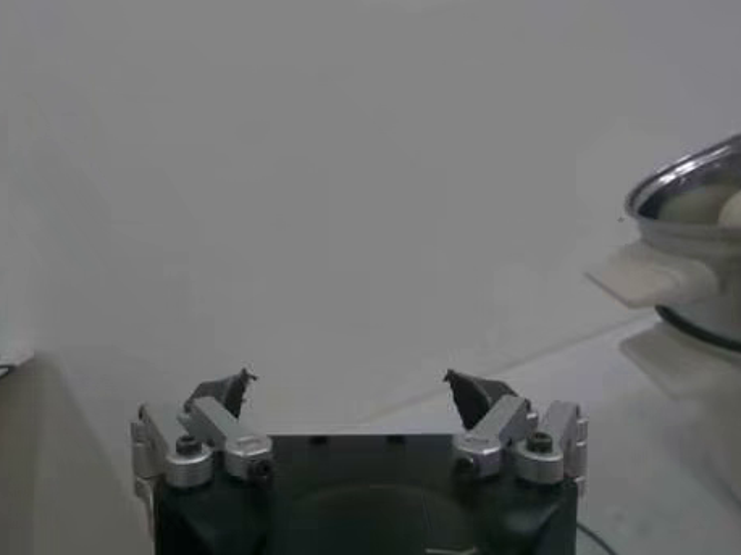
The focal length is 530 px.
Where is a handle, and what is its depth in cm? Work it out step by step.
Location: (649, 278)
Edge pixels: (586, 275), (715, 275)
Span in the image = 715 − 586 = 129 px
Actual span ≈ 7.9 cm
Depth = focal length × actual span ÷ span in the image = 530 × 7.9 ÷ 129 = 32.5 cm
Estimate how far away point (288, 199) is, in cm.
66.7
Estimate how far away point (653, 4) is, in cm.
60.2
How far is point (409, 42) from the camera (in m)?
0.621
